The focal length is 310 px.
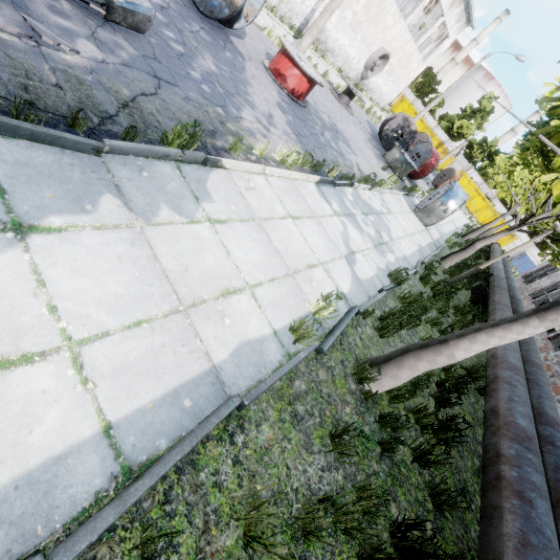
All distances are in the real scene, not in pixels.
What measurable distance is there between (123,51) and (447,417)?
25.7 ft

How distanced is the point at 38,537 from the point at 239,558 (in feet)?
4.30

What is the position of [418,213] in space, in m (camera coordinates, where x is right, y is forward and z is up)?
(6.21, 13.86, 2.97)

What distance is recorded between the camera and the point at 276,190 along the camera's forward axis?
5.72 meters

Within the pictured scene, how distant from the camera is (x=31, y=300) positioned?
2.12 meters

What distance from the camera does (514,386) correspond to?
4923mm

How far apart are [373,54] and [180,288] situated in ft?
96.9

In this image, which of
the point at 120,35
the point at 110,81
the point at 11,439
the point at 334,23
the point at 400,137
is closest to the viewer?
the point at 11,439

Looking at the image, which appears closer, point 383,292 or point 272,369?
point 272,369

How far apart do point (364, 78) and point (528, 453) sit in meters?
31.0

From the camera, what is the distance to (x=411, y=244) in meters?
10.7

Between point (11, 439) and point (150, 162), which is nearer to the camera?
point (11, 439)

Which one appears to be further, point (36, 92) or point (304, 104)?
point (304, 104)

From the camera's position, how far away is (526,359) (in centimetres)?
754

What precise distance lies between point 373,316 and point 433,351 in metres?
1.96

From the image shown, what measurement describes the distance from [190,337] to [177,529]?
1.40m

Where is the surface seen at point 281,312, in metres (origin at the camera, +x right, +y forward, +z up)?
(0.02, 3.96, -0.42)

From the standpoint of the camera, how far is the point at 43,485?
1710mm

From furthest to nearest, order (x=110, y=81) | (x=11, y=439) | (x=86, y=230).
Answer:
(x=110, y=81), (x=86, y=230), (x=11, y=439)

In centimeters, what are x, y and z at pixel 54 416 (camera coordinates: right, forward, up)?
(-141, 189, -86)

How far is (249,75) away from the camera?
8348mm

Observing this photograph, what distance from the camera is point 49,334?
2.09 m

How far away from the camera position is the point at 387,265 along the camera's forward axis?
7763mm
